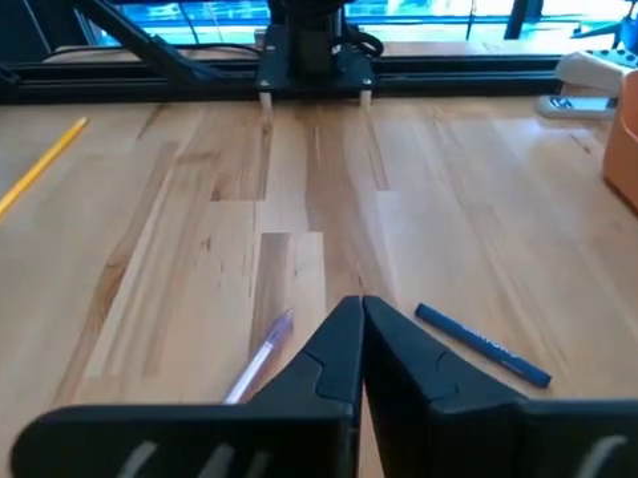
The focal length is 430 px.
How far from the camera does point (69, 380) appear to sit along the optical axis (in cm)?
22.6

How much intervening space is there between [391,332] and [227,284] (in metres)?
0.205

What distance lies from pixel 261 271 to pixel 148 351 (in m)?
0.083

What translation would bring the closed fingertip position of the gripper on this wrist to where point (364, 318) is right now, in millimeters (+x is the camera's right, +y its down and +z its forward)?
(-2, -2, -19)

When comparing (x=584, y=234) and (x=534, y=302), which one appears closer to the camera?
(x=534, y=302)

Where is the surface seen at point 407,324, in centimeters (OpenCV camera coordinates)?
(1.8, 1.7, 8.7)

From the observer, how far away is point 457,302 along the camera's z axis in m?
0.262

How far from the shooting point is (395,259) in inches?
11.38

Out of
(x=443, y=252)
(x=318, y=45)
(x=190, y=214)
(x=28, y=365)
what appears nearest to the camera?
(x=28, y=365)

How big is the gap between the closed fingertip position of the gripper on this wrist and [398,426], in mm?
39

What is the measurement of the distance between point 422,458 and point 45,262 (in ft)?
0.999

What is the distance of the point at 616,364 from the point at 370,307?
0.675 feet

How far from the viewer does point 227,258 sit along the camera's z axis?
292mm

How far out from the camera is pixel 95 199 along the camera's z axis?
1.121 ft

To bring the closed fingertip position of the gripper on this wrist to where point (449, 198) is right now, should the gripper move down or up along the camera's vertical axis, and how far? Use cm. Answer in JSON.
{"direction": "up", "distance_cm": 5.1}

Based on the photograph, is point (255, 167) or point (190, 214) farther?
point (255, 167)

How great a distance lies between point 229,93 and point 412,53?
0.241 meters

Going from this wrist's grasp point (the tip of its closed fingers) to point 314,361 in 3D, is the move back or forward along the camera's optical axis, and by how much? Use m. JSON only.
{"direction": "back", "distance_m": 0.039}

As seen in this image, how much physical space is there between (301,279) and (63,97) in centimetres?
36.9

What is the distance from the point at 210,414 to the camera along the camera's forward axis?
35 millimetres

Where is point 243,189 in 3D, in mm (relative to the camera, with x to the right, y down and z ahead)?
(-60, -40, 349)

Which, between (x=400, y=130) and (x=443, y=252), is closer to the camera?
(x=443, y=252)

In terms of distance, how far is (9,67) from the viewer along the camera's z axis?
467mm

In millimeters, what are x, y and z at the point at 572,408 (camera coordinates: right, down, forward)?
(21, 14, 35)

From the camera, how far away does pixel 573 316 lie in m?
0.253

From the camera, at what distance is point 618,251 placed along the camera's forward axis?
0.960 ft

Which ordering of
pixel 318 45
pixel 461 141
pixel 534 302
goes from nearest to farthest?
pixel 534 302 → pixel 461 141 → pixel 318 45
